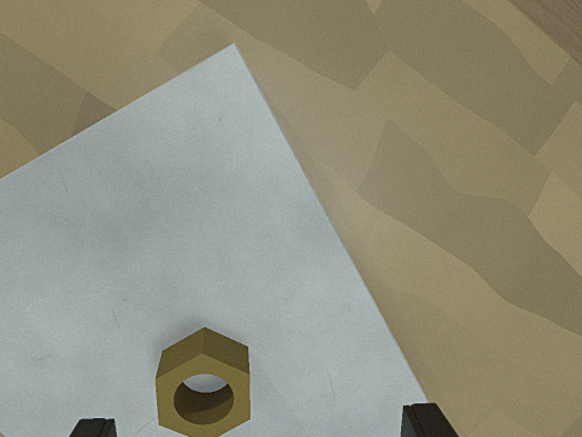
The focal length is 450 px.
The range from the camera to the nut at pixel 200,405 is 20.1 cm.
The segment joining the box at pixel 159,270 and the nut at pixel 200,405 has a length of 6.5 cm.
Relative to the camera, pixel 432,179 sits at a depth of 23.7 cm.
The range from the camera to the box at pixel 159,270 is 18.9 cm.
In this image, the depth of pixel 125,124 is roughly 17.0 cm.
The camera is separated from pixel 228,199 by 18.4 cm.
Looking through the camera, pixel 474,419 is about 28.9 cm away.
